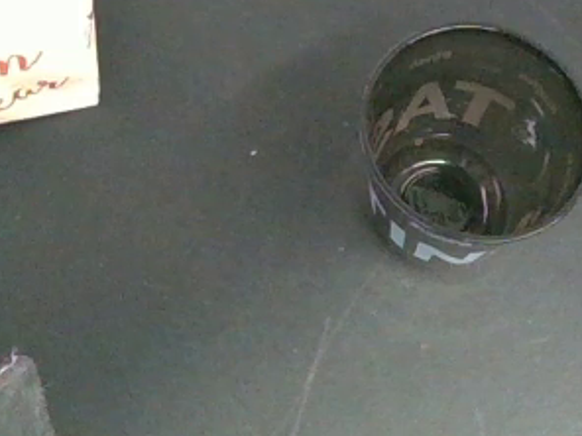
Prompt: Ignore everything else; how wide is the open black cup seen at 476,144 in centimeters?
Response: 8.8 centimetres

